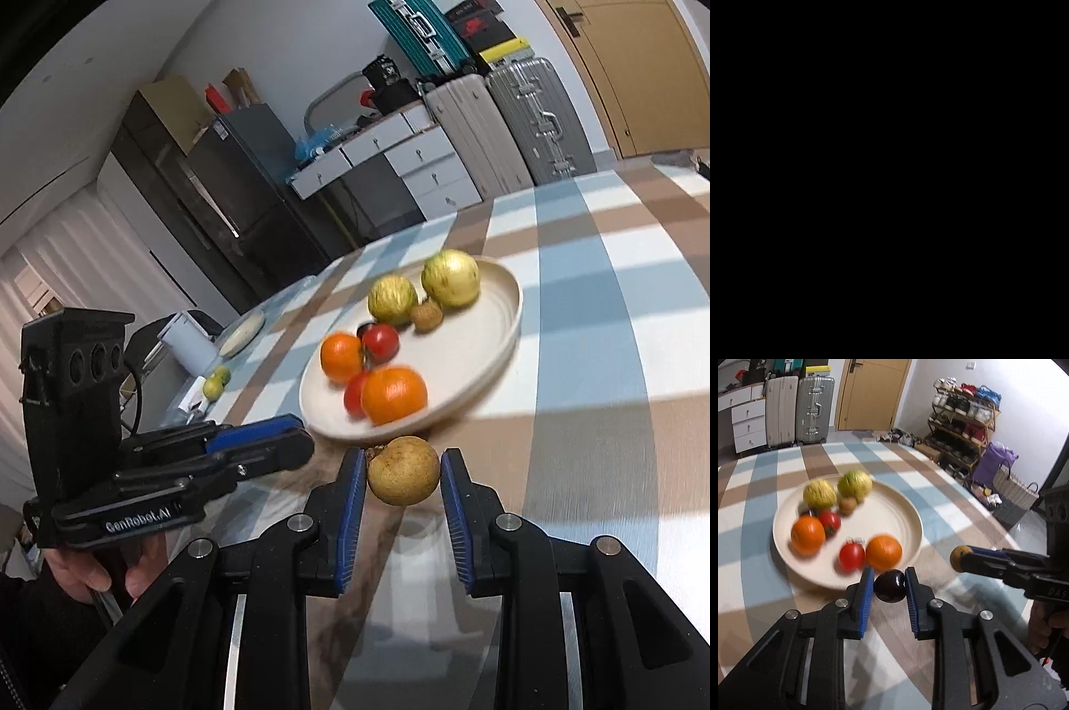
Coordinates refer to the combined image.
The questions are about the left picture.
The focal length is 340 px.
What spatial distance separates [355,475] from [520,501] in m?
0.087

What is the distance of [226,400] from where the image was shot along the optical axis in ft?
1.577

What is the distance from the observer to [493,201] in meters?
0.444

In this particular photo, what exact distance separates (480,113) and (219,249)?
87.03 inches

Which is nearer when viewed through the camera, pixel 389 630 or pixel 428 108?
pixel 389 630

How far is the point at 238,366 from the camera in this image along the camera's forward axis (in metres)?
0.879

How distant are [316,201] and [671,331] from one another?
7.491 ft

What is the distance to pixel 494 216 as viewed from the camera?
1.305ft

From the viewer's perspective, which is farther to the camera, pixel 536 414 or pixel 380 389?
pixel 380 389

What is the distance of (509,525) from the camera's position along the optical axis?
7.1 cm

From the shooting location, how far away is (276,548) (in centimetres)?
7.1

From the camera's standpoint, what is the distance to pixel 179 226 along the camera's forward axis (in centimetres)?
255.4

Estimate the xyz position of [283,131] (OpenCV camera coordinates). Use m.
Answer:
(-0.580, -1.616, 2.003)

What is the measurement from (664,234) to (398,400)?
27.1 centimetres

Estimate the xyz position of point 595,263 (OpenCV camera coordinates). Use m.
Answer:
(0.191, -0.080, 0.215)

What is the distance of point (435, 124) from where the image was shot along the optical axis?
1366 mm

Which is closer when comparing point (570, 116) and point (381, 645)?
point (381, 645)
